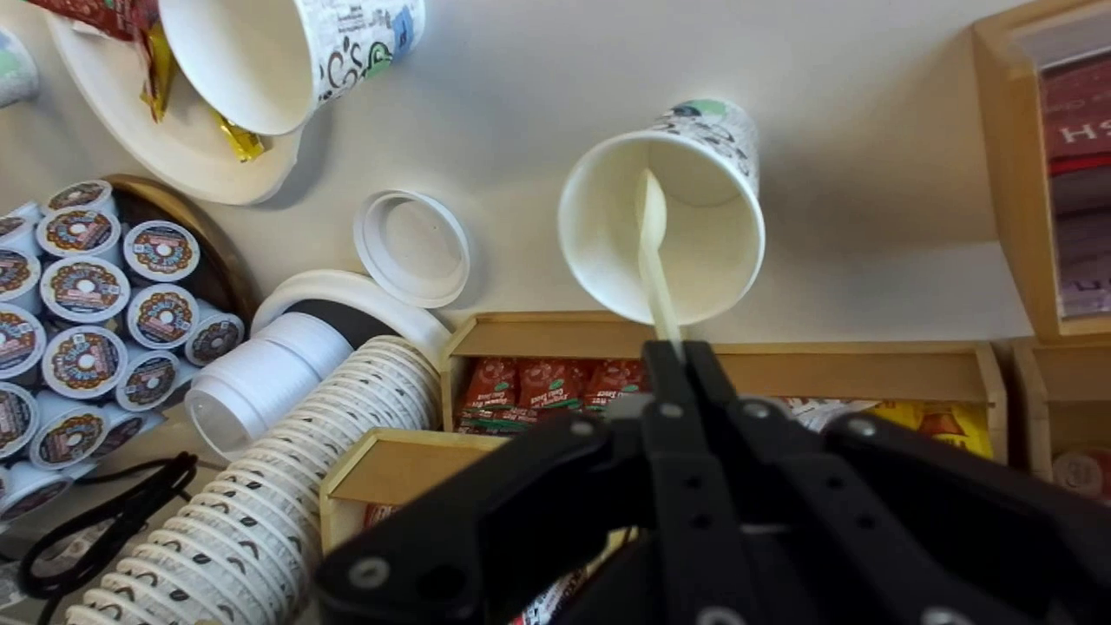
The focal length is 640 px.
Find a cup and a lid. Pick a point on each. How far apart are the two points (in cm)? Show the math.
Cup: pixel (696, 148), depth ≈ 24.4 cm
Lid: pixel (410, 237), depth ≈ 46.8 cm
Gap across the image ≈ 16.2 cm
Depth gap = 46.8 − 24.4 = 22.4 cm
Total distance = √(gap across the image² + depth gap²) = √(16.2² + 22.4²) = 27.6 cm
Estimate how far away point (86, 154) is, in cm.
55.9
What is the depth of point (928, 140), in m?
0.314
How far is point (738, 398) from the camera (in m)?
0.135
